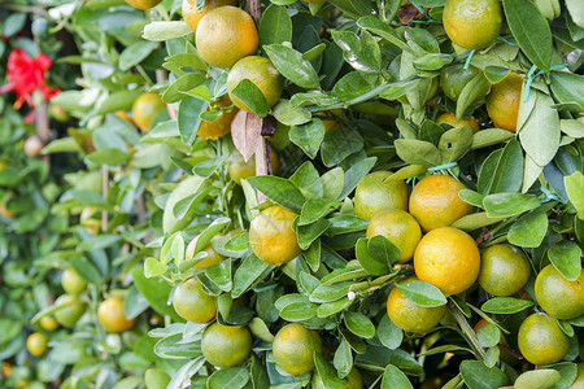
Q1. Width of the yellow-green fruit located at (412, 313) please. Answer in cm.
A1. I'd say 3.5 cm.

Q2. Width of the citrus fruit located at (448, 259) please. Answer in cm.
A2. I'd say 4.2 cm.

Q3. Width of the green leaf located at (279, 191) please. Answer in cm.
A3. I'd say 1.7 cm.

